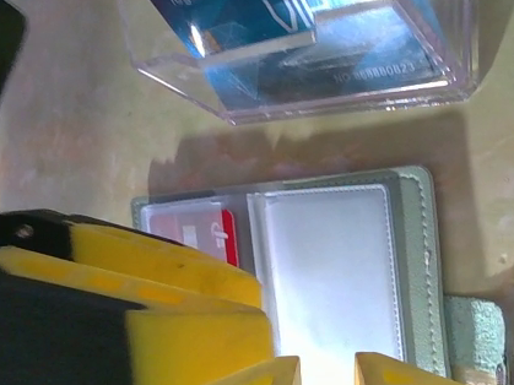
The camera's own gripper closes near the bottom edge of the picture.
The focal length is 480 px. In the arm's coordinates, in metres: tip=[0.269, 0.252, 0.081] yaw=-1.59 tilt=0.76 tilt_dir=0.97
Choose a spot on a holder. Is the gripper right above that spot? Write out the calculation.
Holder: pixel (414, 264)
Going straight down, the gripper lands at: (459, 301)
Gap right in the image: about -0.013 m
Gap up in the image: about 0.011 m
Image right, in the arm's axes = (cos(yaw), sin(yaw)) = (cos(-1.59), sin(-1.59)) = (-0.019, -1.000)
Image up, in the arm's axes = (-sin(yaw), cos(yaw)) = (1.000, -0.019)
Move = gap right * image right + gap up * image up = -0.013 * (-0.019, -1.000) + 0.011 * (1.000, -0.019) = (0.011, 0.013) m
Target = tip + move = (0.269, 0.252) + (0.011, 0.013) = (0.280, 0.265) m
Length of the move = sqrt(0.011^2 + 0.013^2) = 0.017 m
Lined up (within 0.02 m)? 0.017 < 0.02, so yes
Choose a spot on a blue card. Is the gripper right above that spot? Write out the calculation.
Blue card: pixel (291, 6)
Going straight down, the gripper lands at: (459, 301)
Gap right in the image: about -0.036 m
Gap up in the image: about 0.087 m
Image right, in the arm's axes = (cos(yaw), sin(yaw)) = (cos(-1.59), sin(-1.59)) = (-0.019, -1.000)
Image up, in the arm's axes = (-sin(yaw), cos(yaw)) = (1.000, -0.019)
Move = gap right * image right + gap up * image up = -0.036 * (-0.019, -1.000) + 0.087 * (1.000, -0.019) = (0.088, 0.034) m
Target = tip + move = (0.269, 0.252) + (0.088, 0.034) = (0.357, 0.286) m
Length of the move = sqrt(0.088^2 + 0.034^2) = 0.094 m
Lined up (within 0.02 m)? 0.094 >= 0.02, so no
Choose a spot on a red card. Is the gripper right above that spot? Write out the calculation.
Red card: pixel (199, 233)
Going straight down, the gripper lands at: (459, 301)
Gap right in the image: about -0.108 m
Gap up in the image: about 0.015 m
Image right, in the arm's axes = (cos(yaw), sin(yaw)) = (cos(-1.59), sin(-1.59)) = (-0.019, -1.000)
Image up, in the arm's axes = (-sin(yaw), cos(yaw)) = (1.000, -0.019)
Move = gap right * image right + gap up * image up = -0.108 * (-0.019, -1.000) + 0.015 * (1.000, -0.019) = (0.017, 0.108) m
Target = tip + move = (0.269, 0.252) + (0.017, 0.108) = (0.286, 0.360) m
Length of the move = sqrt(0.017^2 + 0.108^2) = 0.109 m
Lined up (within 0.02 m)? 0.109 >= 0.02, so no
